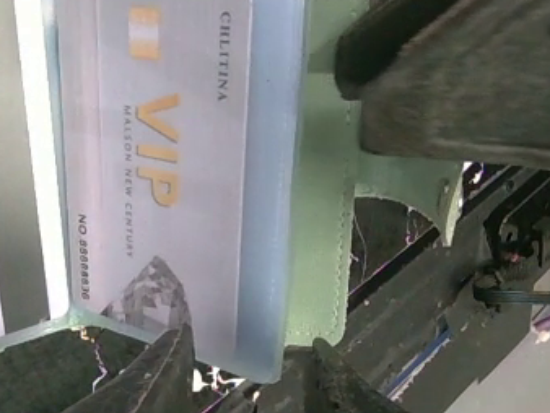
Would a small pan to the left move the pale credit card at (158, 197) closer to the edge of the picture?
No

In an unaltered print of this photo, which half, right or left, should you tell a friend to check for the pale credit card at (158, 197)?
Left

